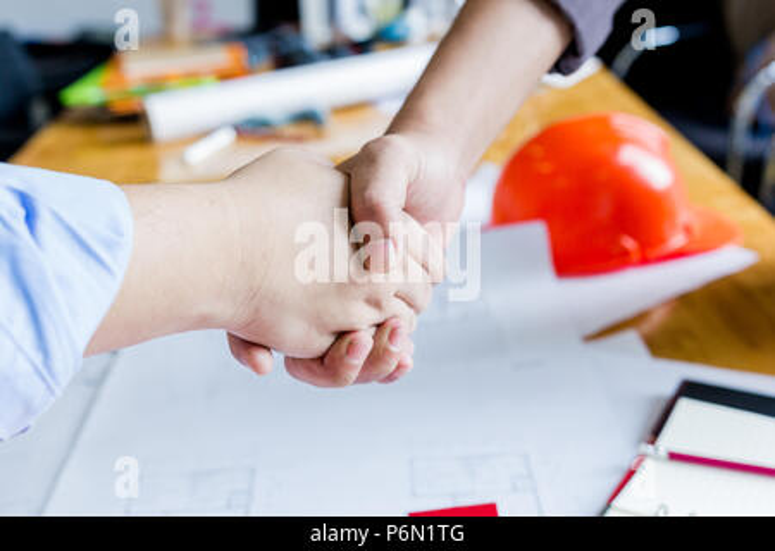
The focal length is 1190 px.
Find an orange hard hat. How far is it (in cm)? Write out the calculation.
Position in the image: (607, 195)
Opposite edges: (505, 167), (739, 235)
Apparent size = sqrt((739 - 505)^2 + (235 - 167)^2) = 244 px
True size: about 27.7 cm
Depth = focal length * true size / apparent size = 1190 * 27.7 / 244 = 135.1 cm
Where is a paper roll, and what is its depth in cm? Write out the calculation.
Position in the image: (286, 90)
Opposite edges: (148, 117), (427, 59)
Apparent size = sqrt((427 - 148)^2 + (117 - 59)^2) = 285 px
True size: about 43.7 cm
Depth = focal length * true size / apparent size = 1190 * 43.7 / 285 = 182.5 cm
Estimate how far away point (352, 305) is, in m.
1.162
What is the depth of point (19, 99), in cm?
227.9
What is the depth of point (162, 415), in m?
1.158
